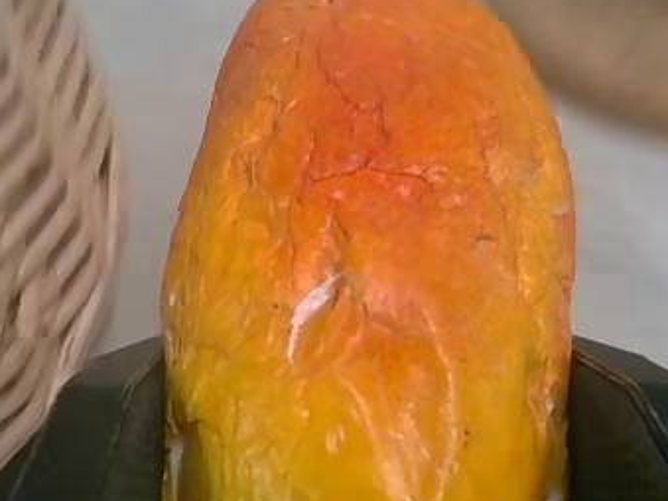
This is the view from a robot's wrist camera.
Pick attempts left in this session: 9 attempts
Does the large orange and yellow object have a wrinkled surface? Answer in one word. Yes
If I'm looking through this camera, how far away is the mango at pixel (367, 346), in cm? 7.0
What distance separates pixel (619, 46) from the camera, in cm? 25.4
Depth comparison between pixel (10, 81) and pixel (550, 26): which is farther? pixel (550, 26)
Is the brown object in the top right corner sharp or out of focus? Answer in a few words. Out of focus
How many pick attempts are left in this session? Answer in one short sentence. There are 9 attempts left.
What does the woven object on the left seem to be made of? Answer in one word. Wicker
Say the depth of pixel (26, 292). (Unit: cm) 13.2
